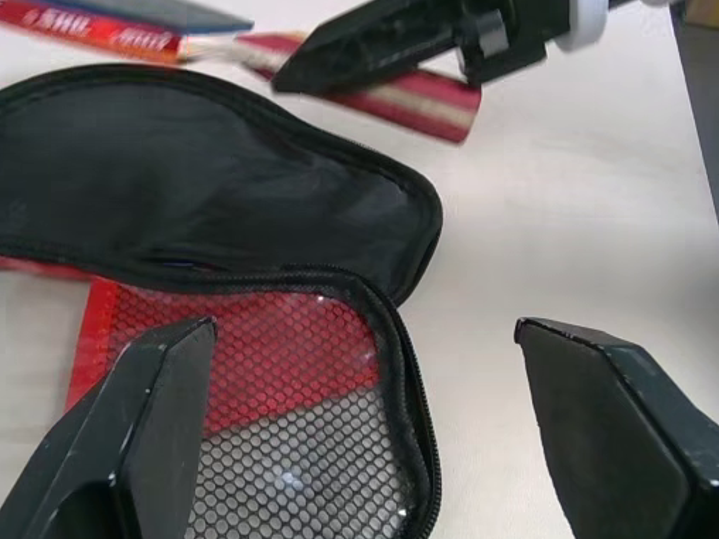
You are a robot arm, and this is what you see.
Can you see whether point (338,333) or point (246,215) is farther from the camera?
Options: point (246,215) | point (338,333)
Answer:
point (246,215)
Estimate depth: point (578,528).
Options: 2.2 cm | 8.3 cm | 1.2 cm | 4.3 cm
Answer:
8.3 cm
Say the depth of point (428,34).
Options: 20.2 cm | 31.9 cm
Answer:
20.2 cm
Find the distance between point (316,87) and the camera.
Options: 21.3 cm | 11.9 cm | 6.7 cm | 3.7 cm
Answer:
21.3 cm
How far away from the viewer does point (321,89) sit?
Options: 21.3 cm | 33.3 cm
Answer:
21.3 cm
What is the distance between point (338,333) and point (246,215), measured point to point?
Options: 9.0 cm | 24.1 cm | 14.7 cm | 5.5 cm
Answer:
9.0 cm
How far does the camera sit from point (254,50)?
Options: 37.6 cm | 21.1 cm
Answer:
21.1 cm
